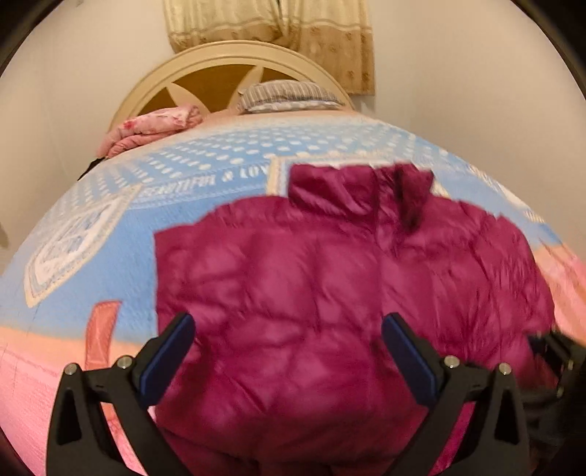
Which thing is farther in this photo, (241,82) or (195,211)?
(241,82)

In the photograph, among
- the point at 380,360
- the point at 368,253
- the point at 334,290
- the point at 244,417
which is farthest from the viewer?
the point at 368,253

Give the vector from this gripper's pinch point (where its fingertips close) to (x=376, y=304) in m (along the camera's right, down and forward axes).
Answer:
(0.067, 0.006, 0.024)

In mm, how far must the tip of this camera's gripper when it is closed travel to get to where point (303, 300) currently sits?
28

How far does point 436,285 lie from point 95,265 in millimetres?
410

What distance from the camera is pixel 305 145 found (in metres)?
0.526

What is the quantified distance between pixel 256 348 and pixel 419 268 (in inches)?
6.31

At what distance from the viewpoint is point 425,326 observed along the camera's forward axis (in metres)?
0.139

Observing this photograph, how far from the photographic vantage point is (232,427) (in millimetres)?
89

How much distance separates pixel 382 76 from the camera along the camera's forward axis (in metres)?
1.254

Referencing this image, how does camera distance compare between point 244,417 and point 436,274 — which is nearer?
point 244,417

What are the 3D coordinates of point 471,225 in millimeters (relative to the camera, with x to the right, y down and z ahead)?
(249, -33, 224)

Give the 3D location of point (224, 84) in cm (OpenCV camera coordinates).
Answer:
(-40.0, -107.8, 114.0)

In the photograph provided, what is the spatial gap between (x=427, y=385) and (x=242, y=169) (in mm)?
443

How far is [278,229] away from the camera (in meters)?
0.217

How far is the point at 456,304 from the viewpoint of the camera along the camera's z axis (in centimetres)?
15.0

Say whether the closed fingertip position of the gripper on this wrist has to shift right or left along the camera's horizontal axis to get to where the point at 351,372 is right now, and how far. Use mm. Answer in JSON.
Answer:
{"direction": "right", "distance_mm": 38}

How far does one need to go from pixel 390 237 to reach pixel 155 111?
1.222 meters

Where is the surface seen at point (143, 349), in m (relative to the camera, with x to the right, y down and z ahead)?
(-0.056, 0.039, 0.070)

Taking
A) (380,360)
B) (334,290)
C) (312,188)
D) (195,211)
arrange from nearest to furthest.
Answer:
(380,360) < (334,290) < (312,188) < (195,211)

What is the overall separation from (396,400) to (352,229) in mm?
171

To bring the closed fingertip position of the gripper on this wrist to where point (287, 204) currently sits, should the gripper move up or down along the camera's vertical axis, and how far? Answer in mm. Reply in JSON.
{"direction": "up", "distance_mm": 87}

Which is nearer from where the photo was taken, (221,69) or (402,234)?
(402,234)

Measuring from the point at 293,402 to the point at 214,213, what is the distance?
20.8cm

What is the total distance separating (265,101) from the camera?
1050 mm

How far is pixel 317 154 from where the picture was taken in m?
0.471

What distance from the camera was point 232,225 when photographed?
22.6cm
